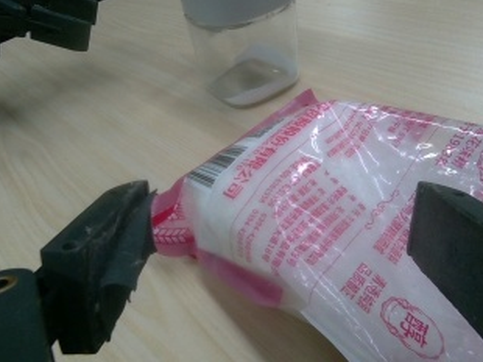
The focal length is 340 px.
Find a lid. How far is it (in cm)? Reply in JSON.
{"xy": [215, 7], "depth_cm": 22.5}
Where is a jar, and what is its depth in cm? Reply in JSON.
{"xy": [240, 17], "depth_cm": 22.9}
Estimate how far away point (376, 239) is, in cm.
12.7
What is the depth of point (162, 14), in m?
0.452
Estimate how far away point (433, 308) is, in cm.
10.4
